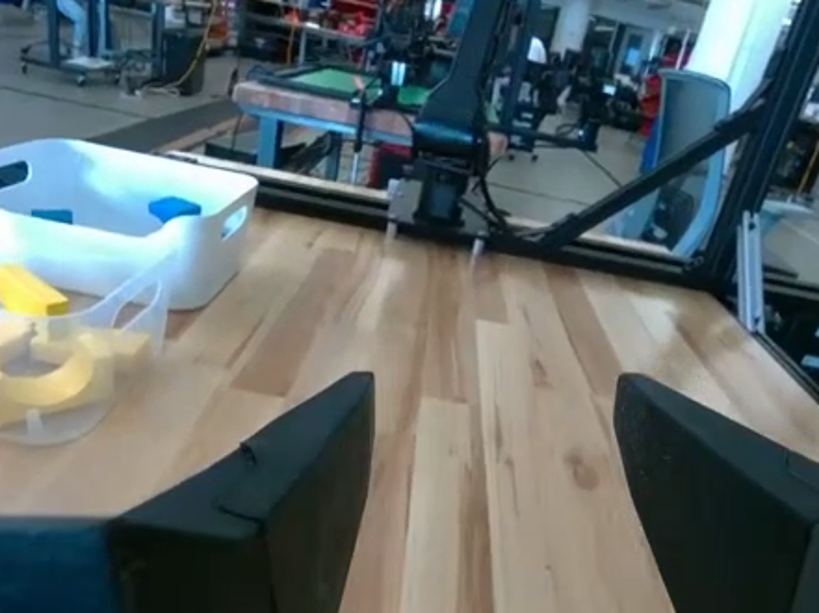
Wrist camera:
tool tip to the yellow block at (28, 296) along axis	25 centimeters
